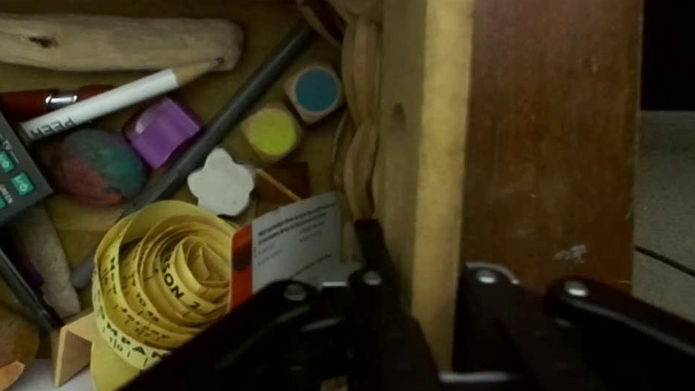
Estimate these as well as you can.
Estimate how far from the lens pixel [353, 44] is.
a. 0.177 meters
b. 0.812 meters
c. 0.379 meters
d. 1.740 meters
a
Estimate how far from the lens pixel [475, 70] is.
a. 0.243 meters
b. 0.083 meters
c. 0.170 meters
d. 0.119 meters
a
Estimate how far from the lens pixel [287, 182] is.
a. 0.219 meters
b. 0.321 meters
a
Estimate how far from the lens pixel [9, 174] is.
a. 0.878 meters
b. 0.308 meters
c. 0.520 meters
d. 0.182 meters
d
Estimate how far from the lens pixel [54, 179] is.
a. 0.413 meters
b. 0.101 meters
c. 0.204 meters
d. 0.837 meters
c
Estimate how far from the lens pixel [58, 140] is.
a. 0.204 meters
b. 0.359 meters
a
